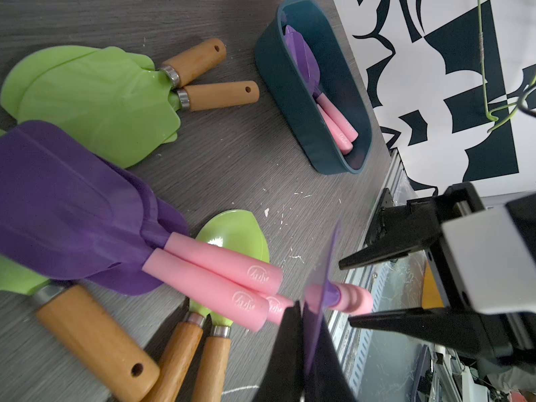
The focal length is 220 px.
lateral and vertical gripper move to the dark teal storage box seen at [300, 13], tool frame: 0.3 centimetres to the right / 16.1 centimetres up
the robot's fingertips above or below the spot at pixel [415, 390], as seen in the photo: above
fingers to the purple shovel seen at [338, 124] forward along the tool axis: 35.4 centimetres
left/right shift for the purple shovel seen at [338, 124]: 7.3 centimetres to the right
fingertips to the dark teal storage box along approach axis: 34.7 centimetres
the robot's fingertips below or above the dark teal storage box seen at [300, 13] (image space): below
